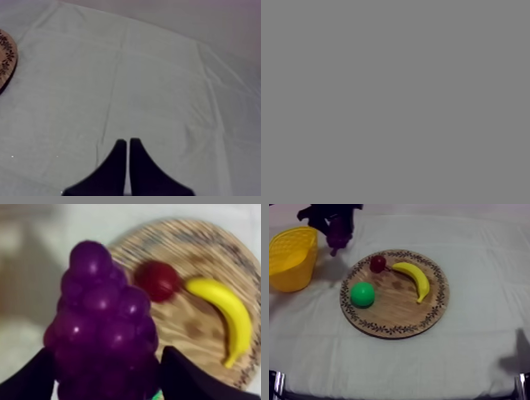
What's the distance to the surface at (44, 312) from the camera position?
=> approximately 0.303 metres
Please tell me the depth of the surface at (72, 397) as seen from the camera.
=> approximately 0.124 metres
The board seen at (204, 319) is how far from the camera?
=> approximately 0.354 metres
